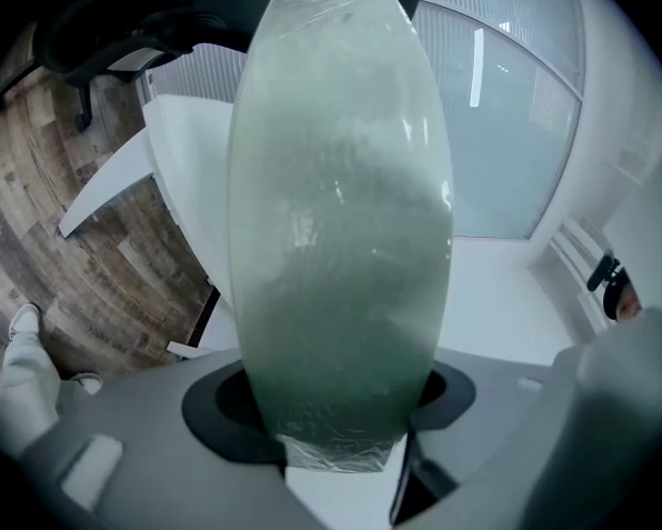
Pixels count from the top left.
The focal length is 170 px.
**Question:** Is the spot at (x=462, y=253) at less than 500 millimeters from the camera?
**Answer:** no

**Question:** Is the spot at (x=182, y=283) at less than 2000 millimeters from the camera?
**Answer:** yes

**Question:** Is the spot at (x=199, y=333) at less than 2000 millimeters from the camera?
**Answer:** yes

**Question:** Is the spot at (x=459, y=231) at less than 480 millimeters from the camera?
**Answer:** no

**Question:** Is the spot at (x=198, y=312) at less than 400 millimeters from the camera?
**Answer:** no

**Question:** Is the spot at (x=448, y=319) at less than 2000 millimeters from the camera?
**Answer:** yes

